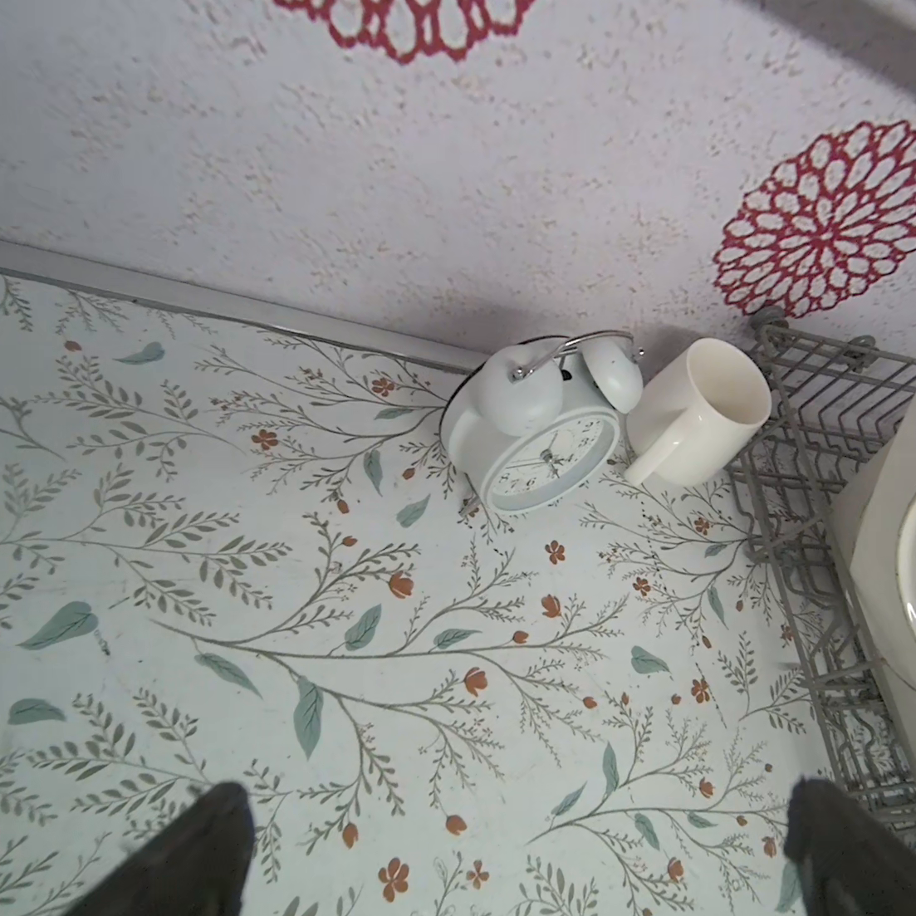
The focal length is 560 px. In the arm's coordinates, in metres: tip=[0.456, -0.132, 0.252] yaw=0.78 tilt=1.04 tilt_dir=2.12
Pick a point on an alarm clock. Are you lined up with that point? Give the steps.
Alarm clock: pixel (534, 413)
Spot straight below the gripper: (371, 832)
Offset right in the picture: about 0.043 m
Offset up in the picture: about 0.176 m
Picture right, in the arm's axes = (cos(yaw), sin(yaw)) = (cos(0.78), sin(0.78)) = (0.711, 0.703)
Picture up, in the arm's axes = (-sin(yaw), cos(yaw)) = (-0.703, 0.711)
Move = offset right * picture right + offset up * picture up = 0.043 * (0.711, 0.703) + 0.176 * (-0.703, 0.711) = (-0.093, 0.155) m
New position = tip + move = (0.456, -0.132) + (-0.093, 0.155) = (0.363, 0.023) m
Length of the move = sqrt((-0.093)^2 + 0.155^2) = 0.181 m
Lined up (within 0.02 m)? 0.181 >= 0.02, so no
